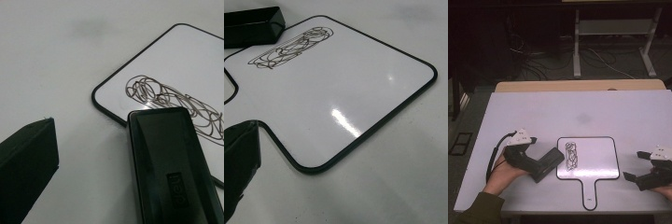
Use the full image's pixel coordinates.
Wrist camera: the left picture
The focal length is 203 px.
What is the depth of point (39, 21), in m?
0.29
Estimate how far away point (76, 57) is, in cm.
24.4
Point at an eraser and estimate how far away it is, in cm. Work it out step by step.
Location: (173, 163)
Edge pixels: (135, 173), (206, 163)
Span in pixels = √((206 - 135)² + (173 - 163)²) = 72 px
Physical span ≈ 4.9 cm
Distance from the camera = focal length · physical span / span in pixels = 203 · 4.9 / 72 = 13.8 cm
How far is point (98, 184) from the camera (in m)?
0.15
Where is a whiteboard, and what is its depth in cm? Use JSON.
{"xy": [220, 70], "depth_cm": 24.7}
